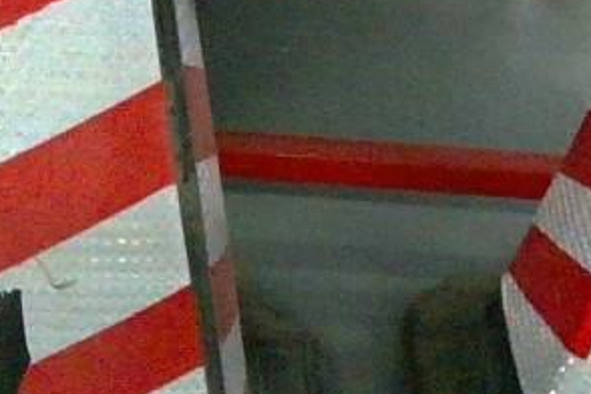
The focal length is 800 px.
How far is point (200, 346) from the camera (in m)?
0.49
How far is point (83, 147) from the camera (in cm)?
42.3
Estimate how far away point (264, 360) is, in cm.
72.7
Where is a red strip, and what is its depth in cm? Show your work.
Pixel: (45, 195)
Edges: (39, 147), (82, 232)
Span in the image = sqrt((82 - 39)**2 + (232 - 147)**2) = 95 px
Real span ~ 5.4 cm
Distance = focal length * real span / span in the image = 800 * 5.4 / 95 = 45.5 cm
